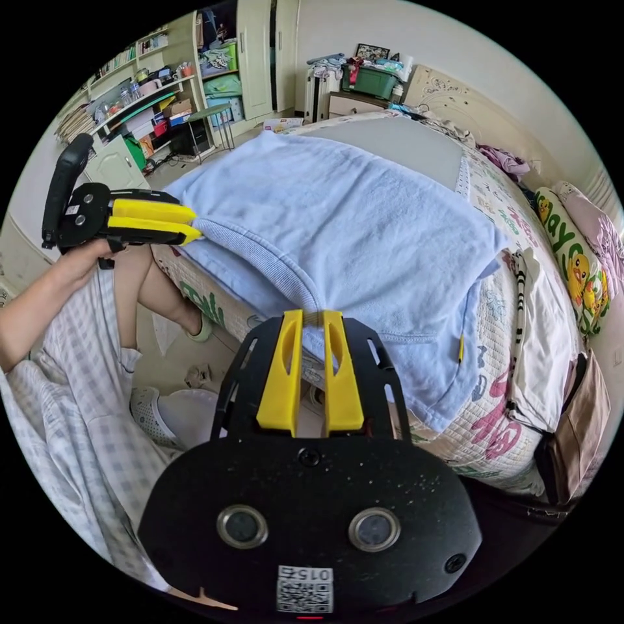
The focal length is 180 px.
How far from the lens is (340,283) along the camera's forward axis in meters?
0.284

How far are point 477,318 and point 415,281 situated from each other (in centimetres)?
19.4

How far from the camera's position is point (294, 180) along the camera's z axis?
13.19 inches

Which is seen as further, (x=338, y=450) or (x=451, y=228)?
(x=451, y=228)

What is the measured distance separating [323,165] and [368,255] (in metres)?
0.265

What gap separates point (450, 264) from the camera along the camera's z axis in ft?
0.919

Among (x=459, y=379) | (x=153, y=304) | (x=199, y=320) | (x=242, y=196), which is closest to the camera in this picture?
(x=459, y=379)

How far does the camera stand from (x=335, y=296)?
27.5 cm

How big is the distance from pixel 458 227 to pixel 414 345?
0.915ft

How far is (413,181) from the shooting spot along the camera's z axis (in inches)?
12.21

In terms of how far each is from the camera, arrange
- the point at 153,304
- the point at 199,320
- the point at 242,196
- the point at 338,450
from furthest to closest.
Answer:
the point at 199,320 → the point at 153,304 → the point at 242,196 → the point at 338,450

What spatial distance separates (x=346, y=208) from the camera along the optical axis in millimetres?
323

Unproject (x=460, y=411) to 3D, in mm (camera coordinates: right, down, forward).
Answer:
(272, 171, 252)

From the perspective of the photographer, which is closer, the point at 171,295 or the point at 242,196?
the point at 242,196

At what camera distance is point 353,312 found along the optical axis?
27.2 cm

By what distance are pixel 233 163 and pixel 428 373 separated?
0.605m

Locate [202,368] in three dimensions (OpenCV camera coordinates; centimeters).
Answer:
(-62.6, 27.7, 90.0)

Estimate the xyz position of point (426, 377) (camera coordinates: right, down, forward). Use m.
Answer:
(0.177, 0.092, 0.249)

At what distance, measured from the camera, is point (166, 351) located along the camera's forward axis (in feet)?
3.016

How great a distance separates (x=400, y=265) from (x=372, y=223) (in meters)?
0.100

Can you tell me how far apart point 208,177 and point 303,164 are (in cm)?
22.7

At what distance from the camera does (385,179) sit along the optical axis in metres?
0.321

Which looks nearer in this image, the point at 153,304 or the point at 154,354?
the point at 153,304
